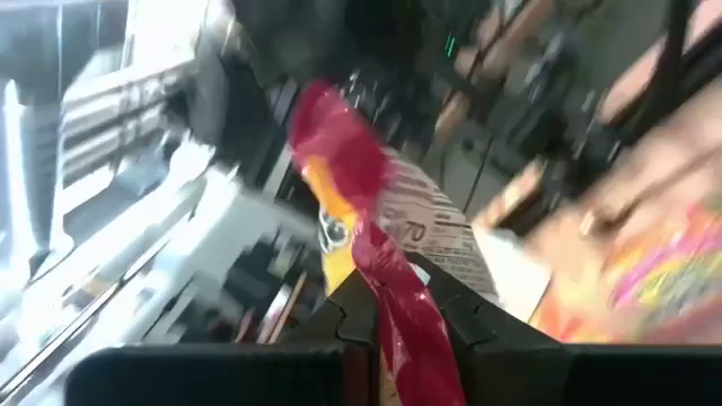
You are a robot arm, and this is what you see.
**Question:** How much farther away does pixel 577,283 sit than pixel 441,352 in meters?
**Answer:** It's 0.411 meters deeper.

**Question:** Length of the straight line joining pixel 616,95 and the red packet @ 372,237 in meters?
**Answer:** About 0.725 meters.

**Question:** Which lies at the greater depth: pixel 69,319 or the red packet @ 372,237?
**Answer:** Pixel 69,319 is the farther one.

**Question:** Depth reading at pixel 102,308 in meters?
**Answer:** 3.460 meters or so.

